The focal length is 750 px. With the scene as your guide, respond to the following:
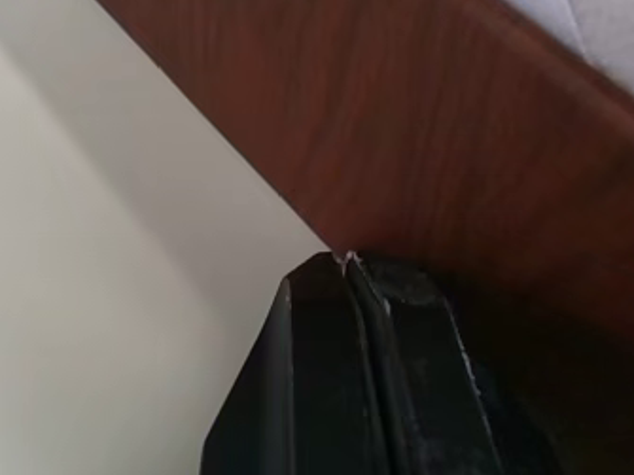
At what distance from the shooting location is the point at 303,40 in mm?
90

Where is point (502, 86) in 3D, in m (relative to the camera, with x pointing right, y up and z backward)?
(0.017, 0.014, -0.069)

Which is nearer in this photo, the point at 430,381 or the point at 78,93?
the point at 430,381

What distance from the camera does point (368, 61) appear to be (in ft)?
0.269

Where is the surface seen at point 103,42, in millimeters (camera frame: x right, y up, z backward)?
(-37, 34, -127)

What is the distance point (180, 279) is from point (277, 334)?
3.8 cm

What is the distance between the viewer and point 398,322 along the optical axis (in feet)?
0.218

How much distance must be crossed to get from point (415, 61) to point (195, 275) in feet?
0.151

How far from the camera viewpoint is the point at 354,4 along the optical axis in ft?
0.260

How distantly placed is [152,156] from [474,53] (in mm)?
62

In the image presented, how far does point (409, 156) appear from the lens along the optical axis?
0.084 meters

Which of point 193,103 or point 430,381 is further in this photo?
point 193,103

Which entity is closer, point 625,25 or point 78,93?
point 625,25

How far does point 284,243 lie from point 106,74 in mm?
44

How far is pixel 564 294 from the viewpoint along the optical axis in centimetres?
7.5

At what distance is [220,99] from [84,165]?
23 millimetres

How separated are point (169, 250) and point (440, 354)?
0.053m

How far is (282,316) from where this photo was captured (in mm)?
71

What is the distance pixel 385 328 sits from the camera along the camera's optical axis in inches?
2.63

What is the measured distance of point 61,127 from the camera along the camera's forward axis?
0.380ft

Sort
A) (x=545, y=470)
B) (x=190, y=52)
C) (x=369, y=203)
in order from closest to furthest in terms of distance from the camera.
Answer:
(x=545, y=470), (x=369, y=203), (x=190, y=52)

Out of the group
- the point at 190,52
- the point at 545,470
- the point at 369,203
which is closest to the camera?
the point at 545,470

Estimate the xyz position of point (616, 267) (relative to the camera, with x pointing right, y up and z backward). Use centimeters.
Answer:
(2.8, -0.3, -7.2)
